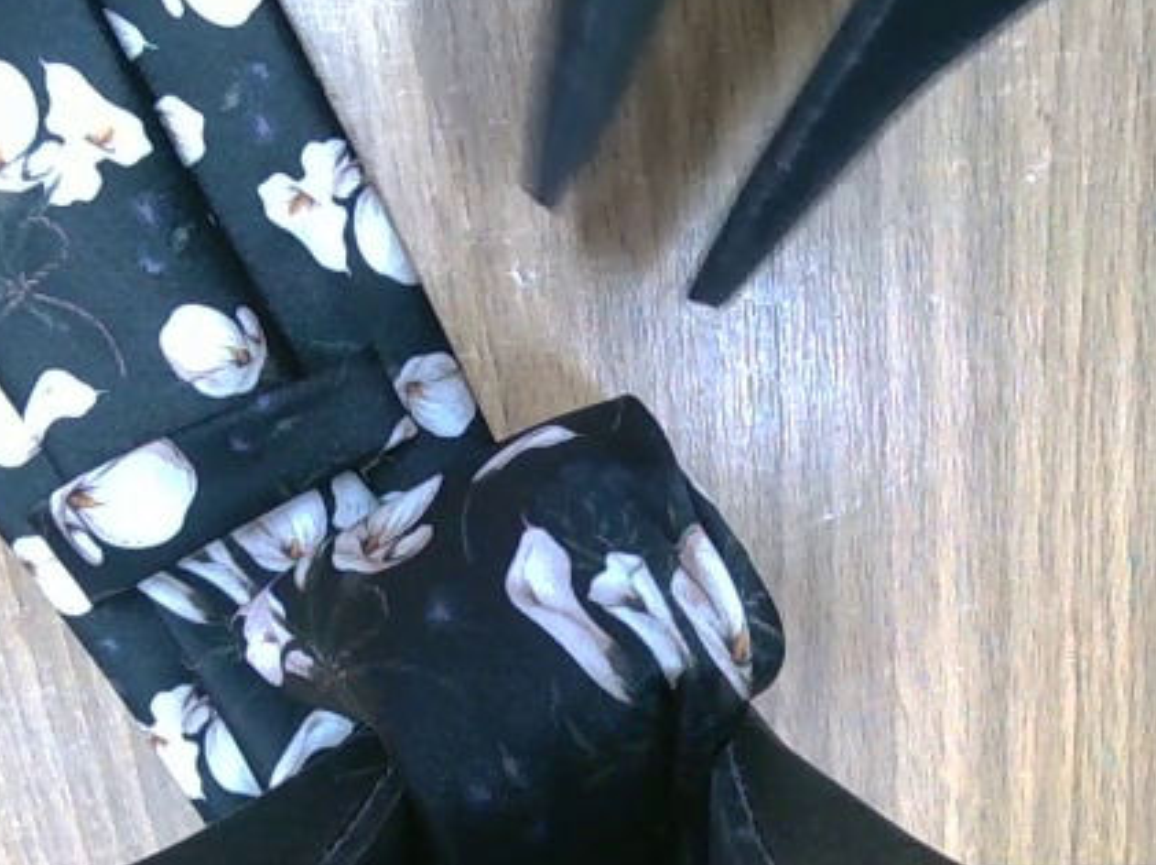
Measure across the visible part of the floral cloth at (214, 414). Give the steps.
Real size ~ 6.4 cm
Edge pixels: (23, 560), (410, 266)
Apparent size = sqrt((410 - 23)**2 + (560 - 266)**2) = 486 px
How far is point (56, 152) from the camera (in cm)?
12.5
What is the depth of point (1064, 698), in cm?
17.9
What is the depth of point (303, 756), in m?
0.147
